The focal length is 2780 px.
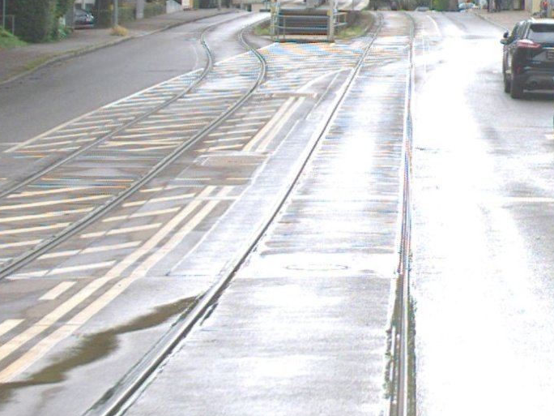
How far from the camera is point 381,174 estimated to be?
35.8 metres

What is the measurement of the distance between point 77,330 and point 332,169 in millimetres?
18343

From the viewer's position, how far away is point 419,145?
4133 centimetres

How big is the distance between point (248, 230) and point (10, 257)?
147 inches

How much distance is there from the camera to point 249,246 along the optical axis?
83.9ft

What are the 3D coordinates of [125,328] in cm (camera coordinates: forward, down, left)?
(1880, 81, 102)

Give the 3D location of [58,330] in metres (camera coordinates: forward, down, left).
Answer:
(18.42, 0.80, 1.44)

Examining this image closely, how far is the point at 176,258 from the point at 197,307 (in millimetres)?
4466

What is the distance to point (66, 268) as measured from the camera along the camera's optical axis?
23.8 meters

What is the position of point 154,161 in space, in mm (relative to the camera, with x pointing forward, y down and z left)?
(38089, -629, 1677)

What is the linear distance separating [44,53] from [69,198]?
46933 millimetres

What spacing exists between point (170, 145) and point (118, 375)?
26.1 metres

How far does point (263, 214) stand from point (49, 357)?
13.2 metres

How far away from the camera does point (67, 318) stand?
19.1 metres

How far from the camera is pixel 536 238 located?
26699 mm

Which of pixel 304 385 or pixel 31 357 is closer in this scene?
pixel 304 385

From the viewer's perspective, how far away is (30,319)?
752 inches

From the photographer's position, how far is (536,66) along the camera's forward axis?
57452 mm

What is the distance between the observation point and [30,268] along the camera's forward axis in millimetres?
24046
